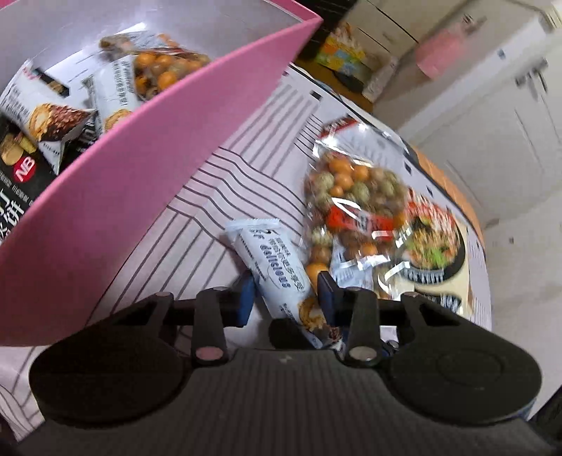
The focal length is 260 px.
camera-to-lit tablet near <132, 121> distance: Lit tablet not found.
distance between the point at <359, 235> and the point at <388, 48>: 160.9 centimetres.
nearer the camera, the point at <220, 235> or the point at <449, 160>: The point at <220, 235>.
the pink box near <141, 168> range from camera: 7.7 centimetres.
